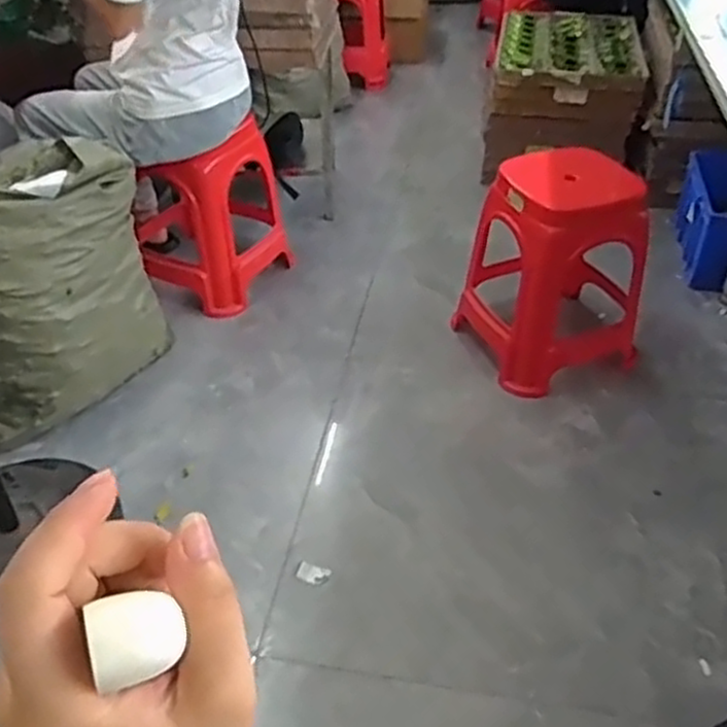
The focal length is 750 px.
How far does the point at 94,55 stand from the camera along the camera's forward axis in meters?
1.95

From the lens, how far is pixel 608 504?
1446 millimetres

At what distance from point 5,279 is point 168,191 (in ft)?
2.60

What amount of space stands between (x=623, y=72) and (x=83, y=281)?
1.68 metres

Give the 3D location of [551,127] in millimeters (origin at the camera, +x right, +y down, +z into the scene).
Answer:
(579, -728, 2322)

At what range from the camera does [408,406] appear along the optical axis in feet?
5.48

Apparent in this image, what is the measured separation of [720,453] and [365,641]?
33.67 inches

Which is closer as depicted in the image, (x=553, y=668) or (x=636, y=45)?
(x=553, y=668)

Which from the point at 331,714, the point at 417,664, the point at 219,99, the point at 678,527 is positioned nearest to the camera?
the point at 331,714

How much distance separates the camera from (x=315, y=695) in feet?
3.86

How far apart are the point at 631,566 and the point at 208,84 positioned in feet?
4.34

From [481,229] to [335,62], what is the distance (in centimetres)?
117.2

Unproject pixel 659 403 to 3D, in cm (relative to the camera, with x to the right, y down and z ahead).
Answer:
(67.0, 9.0, 170.7)

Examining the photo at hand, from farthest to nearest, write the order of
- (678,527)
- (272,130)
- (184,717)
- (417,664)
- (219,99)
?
1. (272,130)
2. (219,99)
3. (678,527)
4. (417,664)
5. (184,717)

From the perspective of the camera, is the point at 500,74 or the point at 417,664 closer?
the point at 417,664

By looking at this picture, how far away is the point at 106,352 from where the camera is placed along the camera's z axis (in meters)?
1.59

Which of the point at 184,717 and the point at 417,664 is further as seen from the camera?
the point at 417,664

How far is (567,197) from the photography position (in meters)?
1.55

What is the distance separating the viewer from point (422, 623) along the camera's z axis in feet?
4.28

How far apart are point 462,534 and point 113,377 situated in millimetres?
812

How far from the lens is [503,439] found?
155.6 cm

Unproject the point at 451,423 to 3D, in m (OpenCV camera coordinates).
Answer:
(0.189, 0.129, 1.617)

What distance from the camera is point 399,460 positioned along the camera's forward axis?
154.3cm
